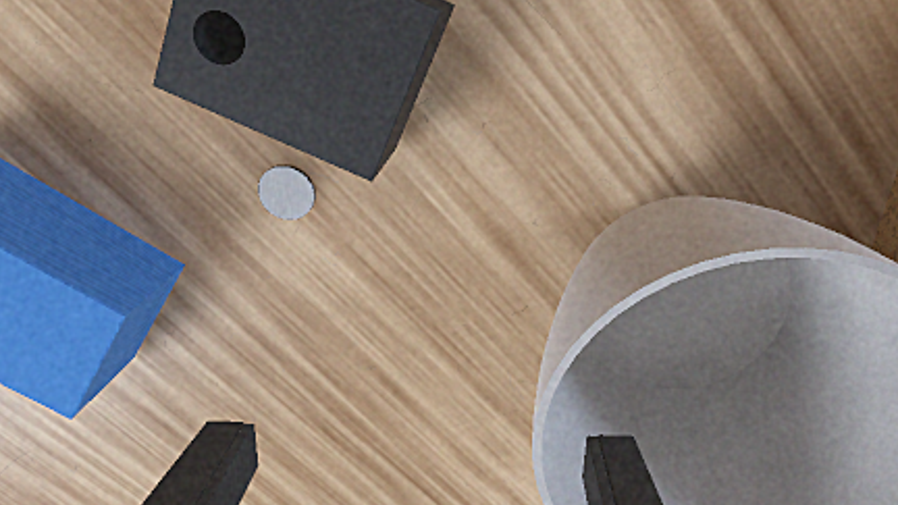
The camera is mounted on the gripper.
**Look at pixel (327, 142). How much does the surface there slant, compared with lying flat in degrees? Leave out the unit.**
0

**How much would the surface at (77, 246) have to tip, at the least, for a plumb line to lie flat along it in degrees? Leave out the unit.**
0

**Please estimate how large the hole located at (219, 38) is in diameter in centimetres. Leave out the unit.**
1.3

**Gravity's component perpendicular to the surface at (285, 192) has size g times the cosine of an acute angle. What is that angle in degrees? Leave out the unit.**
0

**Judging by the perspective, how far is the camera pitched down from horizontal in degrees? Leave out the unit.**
64

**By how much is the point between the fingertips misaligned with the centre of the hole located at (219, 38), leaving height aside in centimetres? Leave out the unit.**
9.3

